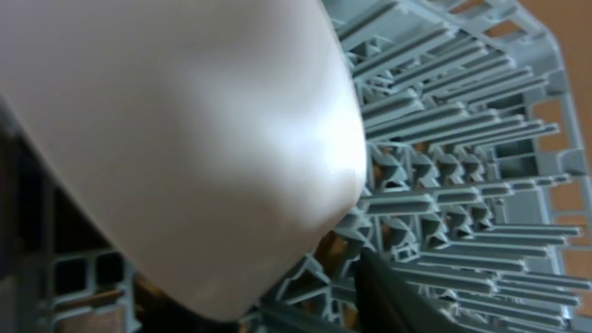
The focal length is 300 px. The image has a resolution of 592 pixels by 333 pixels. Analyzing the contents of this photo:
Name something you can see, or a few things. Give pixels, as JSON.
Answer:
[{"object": "pinkish-white rounded bowl", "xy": [185, 139]}]

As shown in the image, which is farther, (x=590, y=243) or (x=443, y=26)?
(x=590, y=243)

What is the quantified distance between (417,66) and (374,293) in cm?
27.9

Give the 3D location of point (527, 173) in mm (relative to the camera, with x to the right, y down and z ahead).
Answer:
(289, 10, 367)

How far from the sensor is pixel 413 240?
10.12 inches

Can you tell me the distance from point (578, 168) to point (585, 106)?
0.16 metres

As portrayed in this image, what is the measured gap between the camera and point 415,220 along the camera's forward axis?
0.27m

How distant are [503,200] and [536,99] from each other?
0.13 metres

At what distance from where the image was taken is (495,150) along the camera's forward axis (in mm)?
386

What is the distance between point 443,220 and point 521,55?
0.24m

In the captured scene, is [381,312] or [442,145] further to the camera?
[442,145]

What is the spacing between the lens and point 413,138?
27.5 cm

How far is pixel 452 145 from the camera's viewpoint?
1.070 feet

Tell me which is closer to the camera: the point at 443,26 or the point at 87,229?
the point at 87,229

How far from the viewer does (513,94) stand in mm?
338

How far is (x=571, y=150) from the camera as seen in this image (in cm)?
33.4

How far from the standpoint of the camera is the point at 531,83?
34.1 cm

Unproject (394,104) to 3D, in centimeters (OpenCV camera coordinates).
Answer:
(8.1, -4.9, 24.0)
